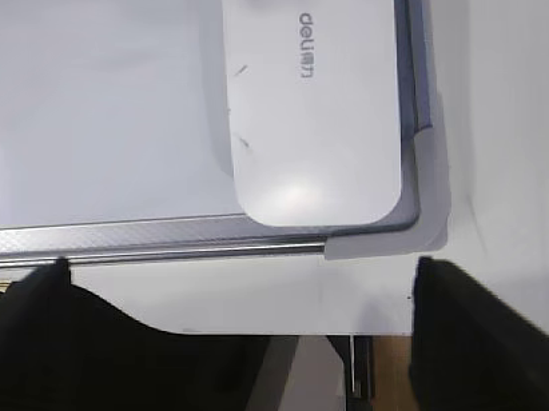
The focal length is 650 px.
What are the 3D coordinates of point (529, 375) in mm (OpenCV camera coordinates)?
(31, 20, 83)

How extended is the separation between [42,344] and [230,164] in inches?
7.26

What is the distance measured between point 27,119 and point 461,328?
9.65 inches

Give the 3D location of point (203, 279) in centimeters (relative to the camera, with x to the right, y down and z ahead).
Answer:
(-3.2, 3.3, 29.7)

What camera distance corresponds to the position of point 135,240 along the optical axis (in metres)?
0.291

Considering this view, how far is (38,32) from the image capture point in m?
0.288

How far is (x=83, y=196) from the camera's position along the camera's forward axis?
0.294 m

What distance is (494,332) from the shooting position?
0.093 metres

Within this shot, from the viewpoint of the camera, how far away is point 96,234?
29.4 centimetres

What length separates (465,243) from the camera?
27.8 centimetres

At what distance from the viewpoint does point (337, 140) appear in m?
0.238

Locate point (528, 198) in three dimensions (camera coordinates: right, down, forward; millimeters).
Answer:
(103, -3, 273)

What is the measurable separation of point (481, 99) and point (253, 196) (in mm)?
103

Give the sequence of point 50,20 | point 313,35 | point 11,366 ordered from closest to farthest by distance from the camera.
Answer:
point 11,366 → point 313,35 → point 50,20

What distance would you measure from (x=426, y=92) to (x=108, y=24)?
5.51 inches

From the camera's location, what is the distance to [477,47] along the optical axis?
0.267 metres

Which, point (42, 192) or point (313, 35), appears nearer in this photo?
point (313, 35)

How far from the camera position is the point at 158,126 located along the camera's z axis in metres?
0.285

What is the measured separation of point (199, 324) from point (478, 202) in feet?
0.437

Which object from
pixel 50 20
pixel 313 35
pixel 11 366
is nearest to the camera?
pixel 11 366

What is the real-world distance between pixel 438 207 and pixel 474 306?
0.166 meters

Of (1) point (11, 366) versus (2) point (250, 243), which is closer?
(1) point (11, 366)

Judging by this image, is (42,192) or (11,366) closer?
(11,366)
